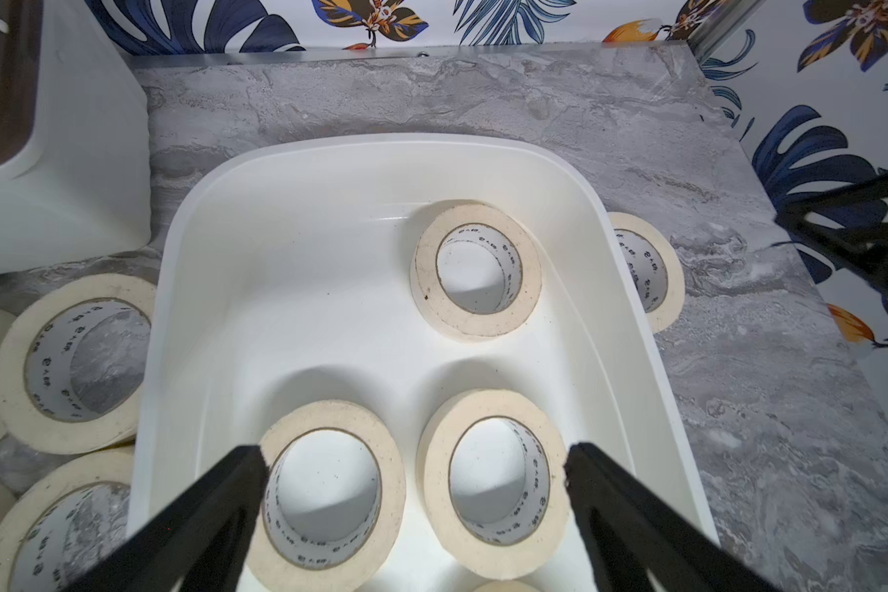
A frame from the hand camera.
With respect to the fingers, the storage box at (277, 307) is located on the left.
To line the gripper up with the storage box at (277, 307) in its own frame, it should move 12.2 cm left and 6.7 cm down.
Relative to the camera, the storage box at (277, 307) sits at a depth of 29.5 cm.
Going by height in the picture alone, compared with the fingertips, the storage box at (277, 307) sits higher.
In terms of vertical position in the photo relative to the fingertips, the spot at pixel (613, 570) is further down.
